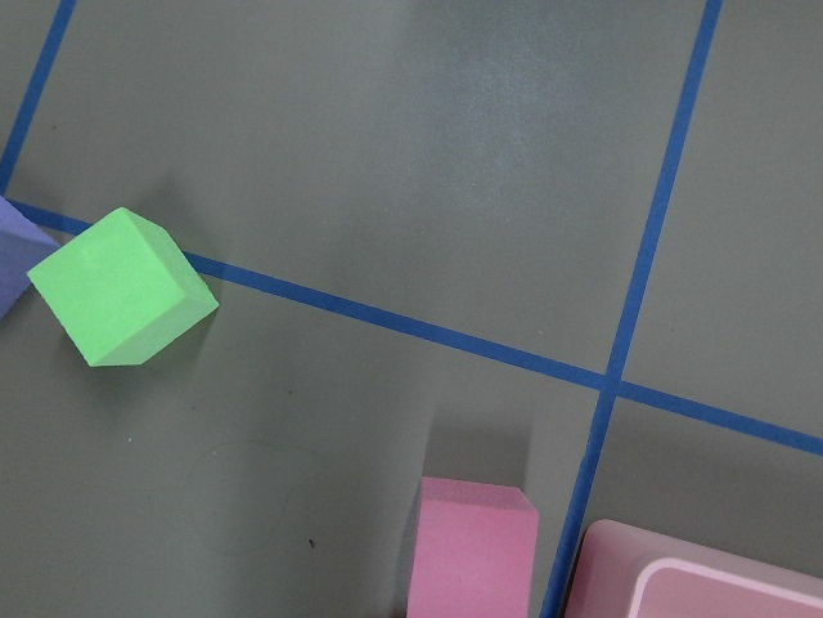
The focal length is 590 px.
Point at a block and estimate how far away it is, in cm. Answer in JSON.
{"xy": [121, 289], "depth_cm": 30.8}
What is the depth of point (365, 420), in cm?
36.2
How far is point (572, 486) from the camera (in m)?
0.36
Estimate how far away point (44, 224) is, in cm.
37.2
